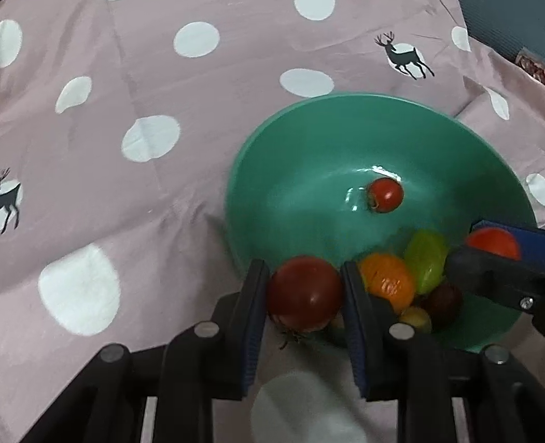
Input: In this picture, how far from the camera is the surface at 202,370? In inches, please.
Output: 2.7in
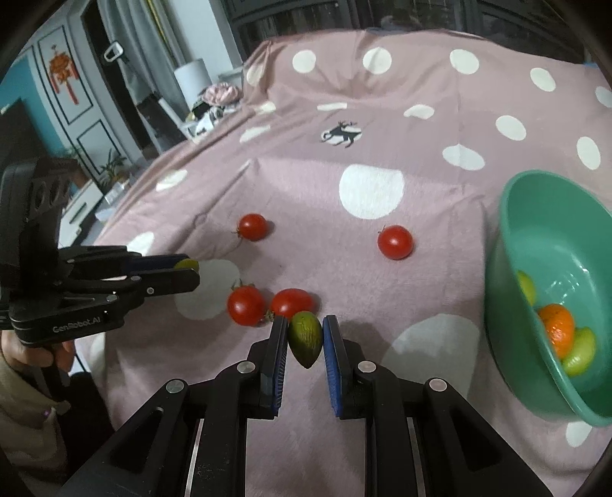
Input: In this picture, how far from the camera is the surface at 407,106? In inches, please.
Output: 15.3in
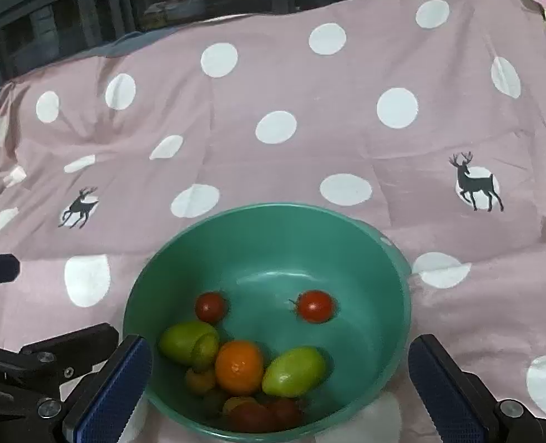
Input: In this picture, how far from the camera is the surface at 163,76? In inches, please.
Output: 23.0in
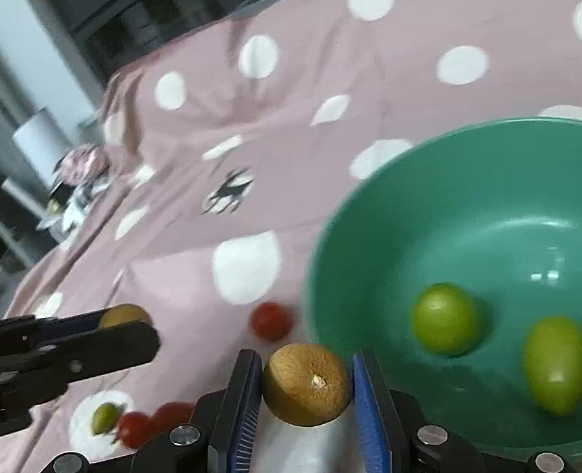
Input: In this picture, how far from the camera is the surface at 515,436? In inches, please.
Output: 5.9in
